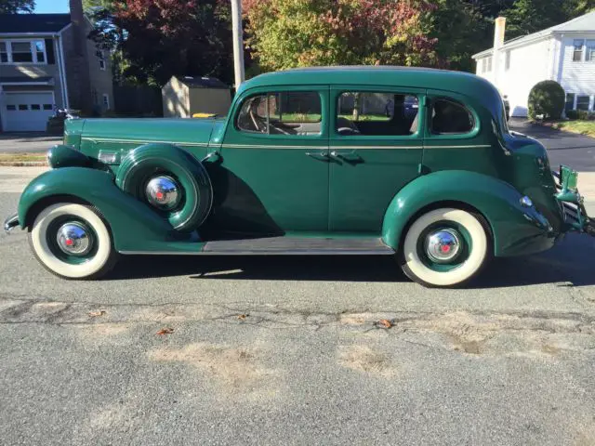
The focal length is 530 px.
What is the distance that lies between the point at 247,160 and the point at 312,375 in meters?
2.29

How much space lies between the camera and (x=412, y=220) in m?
4.76

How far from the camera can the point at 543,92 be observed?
1147 inches

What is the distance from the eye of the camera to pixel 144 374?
10.9ft

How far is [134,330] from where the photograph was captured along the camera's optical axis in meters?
3.94

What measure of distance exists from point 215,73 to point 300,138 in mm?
30765

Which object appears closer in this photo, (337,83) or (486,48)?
(337,83)

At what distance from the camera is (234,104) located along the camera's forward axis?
4949 millimetres

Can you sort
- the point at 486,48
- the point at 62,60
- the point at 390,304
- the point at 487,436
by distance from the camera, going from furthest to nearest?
the point at 486,48 > the point at 62,60 > the point at 390,304 > the point at 487,436

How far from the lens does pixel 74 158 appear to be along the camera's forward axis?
5.18m

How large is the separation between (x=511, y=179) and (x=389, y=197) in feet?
3.76

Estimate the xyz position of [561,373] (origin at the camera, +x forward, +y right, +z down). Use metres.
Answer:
(3.36, 1.69, 0.97)

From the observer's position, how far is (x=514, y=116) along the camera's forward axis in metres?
34.8

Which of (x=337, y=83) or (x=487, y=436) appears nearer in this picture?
(x=487, y=436)

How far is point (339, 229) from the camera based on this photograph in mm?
5016

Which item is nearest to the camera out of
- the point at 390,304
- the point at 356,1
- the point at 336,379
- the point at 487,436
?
the point at 487,436

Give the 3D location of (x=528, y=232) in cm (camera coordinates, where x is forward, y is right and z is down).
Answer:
(468, 206, 9)

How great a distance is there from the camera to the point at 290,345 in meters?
3.73

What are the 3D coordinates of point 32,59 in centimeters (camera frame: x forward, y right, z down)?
(3133, -1583, -973)

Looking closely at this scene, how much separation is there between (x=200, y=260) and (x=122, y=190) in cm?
123

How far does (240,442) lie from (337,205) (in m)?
2.68

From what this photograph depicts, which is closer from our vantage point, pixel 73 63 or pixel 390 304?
pixel 390 304

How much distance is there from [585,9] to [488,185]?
51.1 meters
